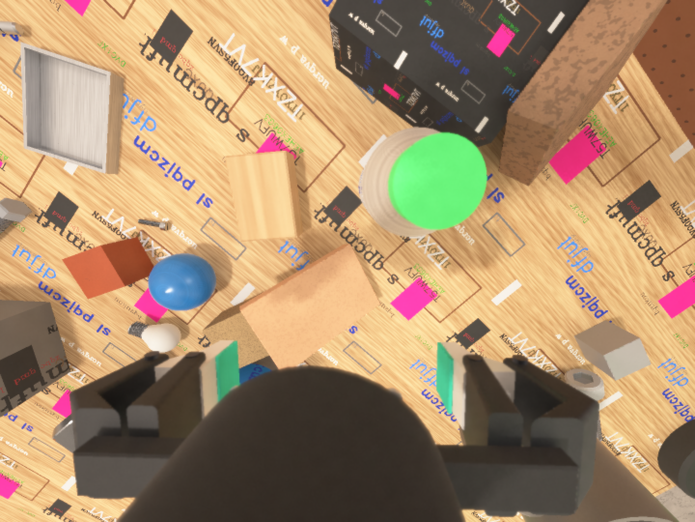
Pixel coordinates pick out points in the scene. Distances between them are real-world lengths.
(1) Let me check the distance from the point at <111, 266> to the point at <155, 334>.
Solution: Roughly 2.5 inches
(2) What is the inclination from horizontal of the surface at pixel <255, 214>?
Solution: Roughly 0 deg
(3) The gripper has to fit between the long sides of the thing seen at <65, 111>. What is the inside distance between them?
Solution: Roughly 2.0 inches
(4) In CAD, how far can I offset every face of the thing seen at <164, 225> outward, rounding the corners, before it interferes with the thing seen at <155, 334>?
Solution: Roughly 3.1 inches
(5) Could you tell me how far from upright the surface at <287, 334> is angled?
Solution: Roughly 61 deg
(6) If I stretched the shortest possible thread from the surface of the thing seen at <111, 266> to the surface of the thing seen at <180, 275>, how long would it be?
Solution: Roughly 0.6 inches
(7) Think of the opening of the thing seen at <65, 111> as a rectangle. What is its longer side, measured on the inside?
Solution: Roughly 2.4 inches
